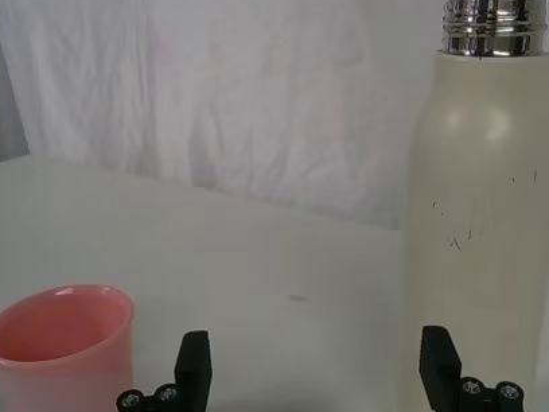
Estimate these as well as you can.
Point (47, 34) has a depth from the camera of 86.6 centimetres.
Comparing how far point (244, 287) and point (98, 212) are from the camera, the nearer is point (244, 287).
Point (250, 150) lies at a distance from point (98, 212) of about 20.6 centimetres.
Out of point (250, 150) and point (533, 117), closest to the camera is point (533, 117).
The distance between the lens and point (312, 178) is 66.2 centimetres.
